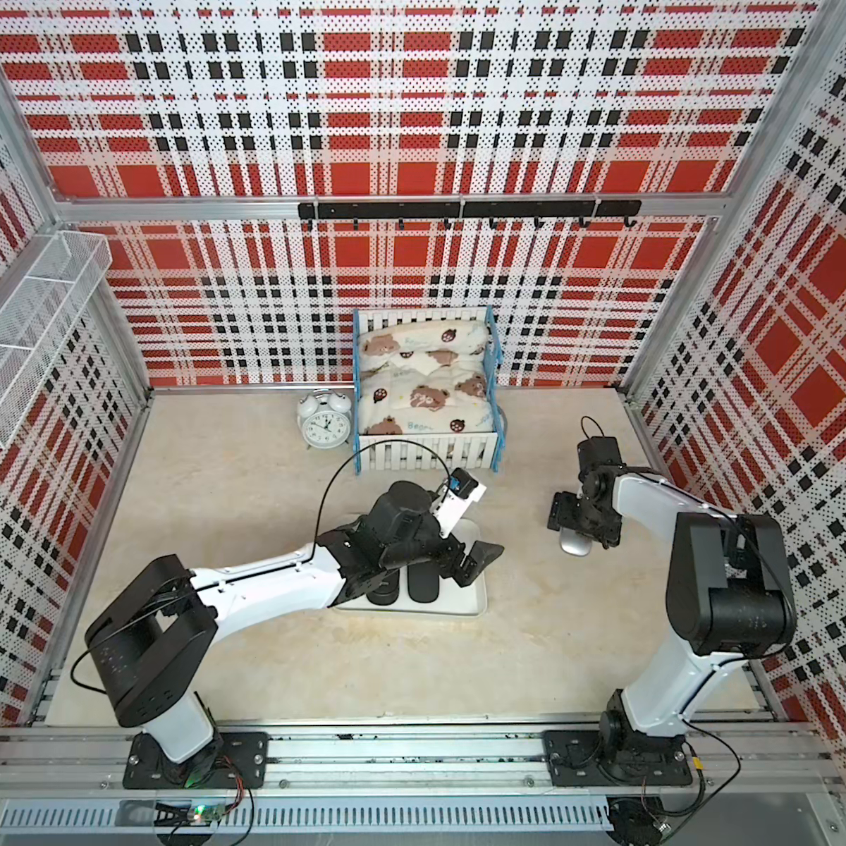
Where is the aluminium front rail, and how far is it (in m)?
(788, 794), 0.734 m
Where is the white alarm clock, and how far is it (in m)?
(325, 422), 1.069 m
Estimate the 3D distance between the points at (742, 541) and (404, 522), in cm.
35.7
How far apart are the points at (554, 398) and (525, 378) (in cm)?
8.5
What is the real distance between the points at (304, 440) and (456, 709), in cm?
56.8
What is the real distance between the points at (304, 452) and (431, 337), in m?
0.366
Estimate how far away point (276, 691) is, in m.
0.817
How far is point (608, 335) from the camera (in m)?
1.166
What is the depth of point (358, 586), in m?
0.612
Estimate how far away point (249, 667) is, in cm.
84.2
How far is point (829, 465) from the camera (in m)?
0.746
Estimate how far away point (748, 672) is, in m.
0.846
